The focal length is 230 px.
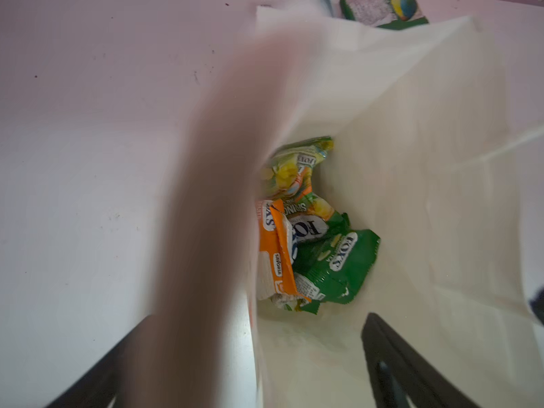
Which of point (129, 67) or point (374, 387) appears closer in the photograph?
point (374, 387)

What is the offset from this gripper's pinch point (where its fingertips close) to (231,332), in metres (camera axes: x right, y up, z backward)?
(-0.055, -0.131, -0.245)

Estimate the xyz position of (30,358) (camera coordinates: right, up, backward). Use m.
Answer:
(-0.319, -0.191, -0.279)

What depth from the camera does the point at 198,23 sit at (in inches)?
14.23

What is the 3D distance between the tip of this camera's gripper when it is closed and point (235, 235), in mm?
261

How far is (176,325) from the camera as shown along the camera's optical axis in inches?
12.74

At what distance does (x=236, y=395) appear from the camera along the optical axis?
33.6 cm

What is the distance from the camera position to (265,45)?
15.13 inches

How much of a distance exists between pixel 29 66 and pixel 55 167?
144mm

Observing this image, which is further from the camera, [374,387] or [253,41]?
[253,41]

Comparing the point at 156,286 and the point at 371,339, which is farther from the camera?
the point at 156,286

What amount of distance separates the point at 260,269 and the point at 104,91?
0.34 m

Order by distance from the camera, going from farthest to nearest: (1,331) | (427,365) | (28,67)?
(28,67) > (1,331) > (427,365)

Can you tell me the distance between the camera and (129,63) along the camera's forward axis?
332mm

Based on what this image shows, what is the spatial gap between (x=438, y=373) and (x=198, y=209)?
31.9cm

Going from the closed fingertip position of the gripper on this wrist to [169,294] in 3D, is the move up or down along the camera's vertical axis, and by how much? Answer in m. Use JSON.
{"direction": "down", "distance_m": 0.075}

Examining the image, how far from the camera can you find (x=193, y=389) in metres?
0.32

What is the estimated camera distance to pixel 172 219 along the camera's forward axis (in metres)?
0.33

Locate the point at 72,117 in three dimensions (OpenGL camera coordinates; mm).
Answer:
(-292, 118, -308)

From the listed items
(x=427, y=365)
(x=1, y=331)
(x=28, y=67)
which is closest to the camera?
(x=427, y=365)

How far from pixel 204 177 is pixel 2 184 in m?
0.27

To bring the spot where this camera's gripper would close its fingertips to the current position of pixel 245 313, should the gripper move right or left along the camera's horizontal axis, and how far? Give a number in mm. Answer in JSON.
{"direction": "left", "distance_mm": 35}

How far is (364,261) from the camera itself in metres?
0.23

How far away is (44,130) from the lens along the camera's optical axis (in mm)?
298

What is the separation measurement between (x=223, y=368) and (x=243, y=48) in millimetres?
474

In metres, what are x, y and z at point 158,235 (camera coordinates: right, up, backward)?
(-0.168, -0.043, -0.326)

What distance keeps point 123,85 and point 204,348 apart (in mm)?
389
